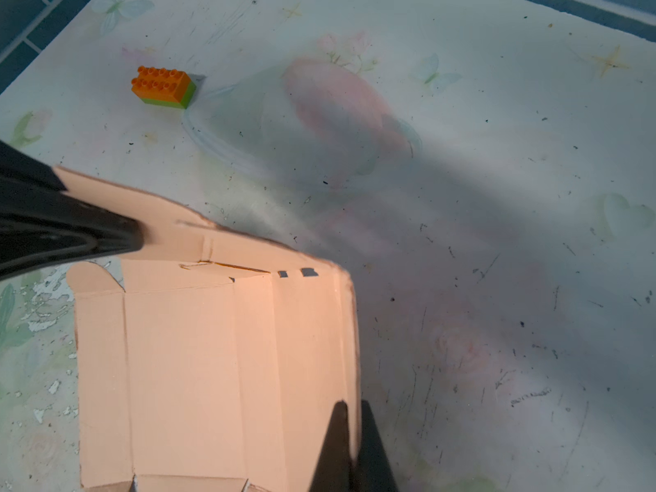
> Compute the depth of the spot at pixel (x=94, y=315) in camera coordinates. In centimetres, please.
19.6
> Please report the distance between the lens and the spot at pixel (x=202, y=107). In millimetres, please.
341
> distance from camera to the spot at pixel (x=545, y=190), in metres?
0.217
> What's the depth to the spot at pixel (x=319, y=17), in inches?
13.3
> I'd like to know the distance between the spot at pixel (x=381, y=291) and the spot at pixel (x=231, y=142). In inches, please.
8.7
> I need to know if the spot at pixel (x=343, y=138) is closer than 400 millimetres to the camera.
Yes
